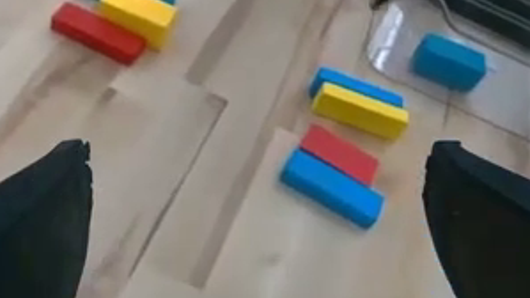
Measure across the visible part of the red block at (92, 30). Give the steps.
Actual size ~ 7.8 cm
Edges: (56, 12), (140, 54)
Apparent size = sqrt((140 - 56)**2 + (54 - 12)**2) = 94 px
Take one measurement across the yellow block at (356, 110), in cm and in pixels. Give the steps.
Actual size ~ 7.7 cm
Edges: (317, 96), (404, 127)
Apparent size = sqrt((404 - 317)**2 + (127 - 96)**2) = 92 px
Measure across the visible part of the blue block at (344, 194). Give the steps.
Actual size ~ 7.5 cm
Edges: (287, 163), (379, 214)
Apparent size = sqrt((379 - 287)**2 + (214 - 163)**2) = 105 px
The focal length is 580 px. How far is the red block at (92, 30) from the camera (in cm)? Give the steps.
Depth = focal length * actual size / apparent size = 580 * 7.8 / 94 = 48.1 cm
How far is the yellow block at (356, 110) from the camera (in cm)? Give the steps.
Depth = focal length * actual size / apparent size = 580 * 7.7 / 92 = 48.5 cm
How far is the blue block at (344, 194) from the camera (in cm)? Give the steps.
Depth = focal length * actual size / apparent size = 580 * 7.5 / 105 = 41.4 cm
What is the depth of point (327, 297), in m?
0.377
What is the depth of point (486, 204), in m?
0.084
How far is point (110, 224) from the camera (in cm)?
37.4
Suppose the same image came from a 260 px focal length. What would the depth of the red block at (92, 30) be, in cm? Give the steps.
Depth = focal length * actual size / apparent size = 260 * 7.8 / 94 = 21.6 cm
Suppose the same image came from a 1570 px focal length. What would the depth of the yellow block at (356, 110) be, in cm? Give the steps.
Depth = focal length * actual size / apparent size = 1570 * 7.7 / 92 = 131.4 cm
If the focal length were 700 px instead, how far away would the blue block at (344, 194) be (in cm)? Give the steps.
Depth = focal length * actual size / apparent size = 700 * 7.5 / 105 = 50.0 cm
